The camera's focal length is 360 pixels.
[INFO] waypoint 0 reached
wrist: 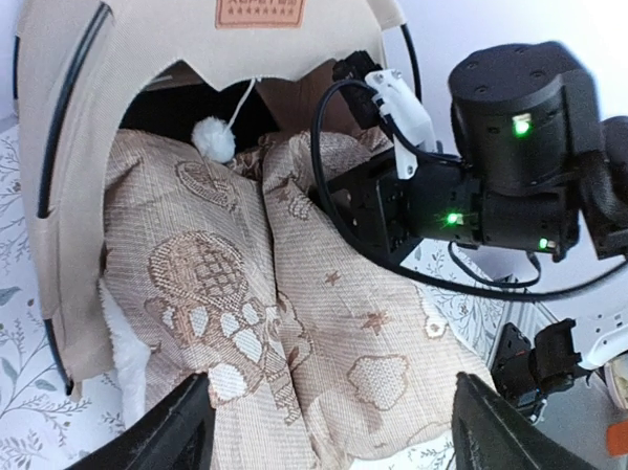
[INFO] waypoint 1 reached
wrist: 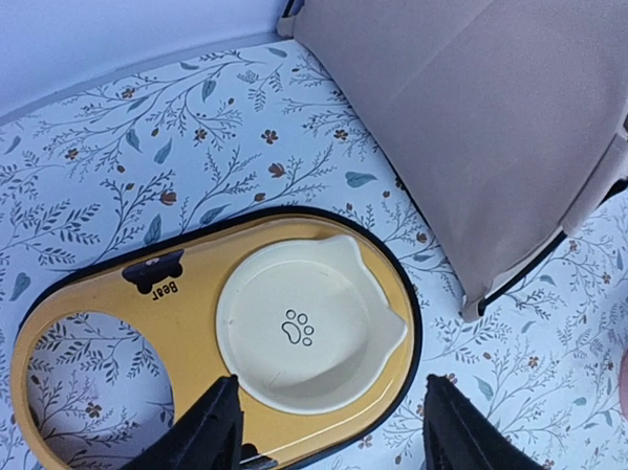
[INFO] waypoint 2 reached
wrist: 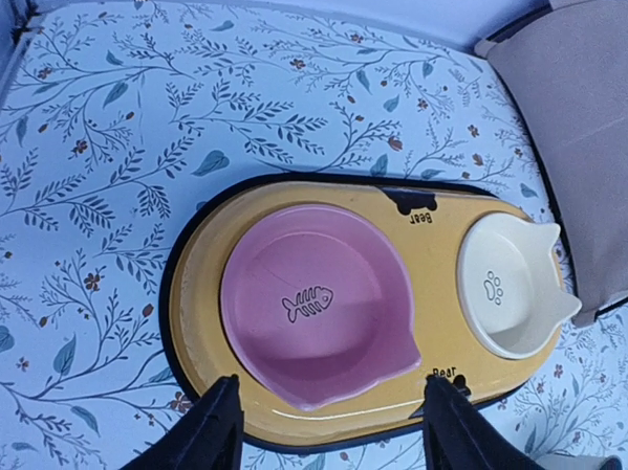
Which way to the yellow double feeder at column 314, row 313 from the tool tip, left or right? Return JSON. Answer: {"estimate": "left"}
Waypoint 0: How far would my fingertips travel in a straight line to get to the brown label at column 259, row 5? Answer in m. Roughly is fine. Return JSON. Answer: {"estimate_m": 0.22}
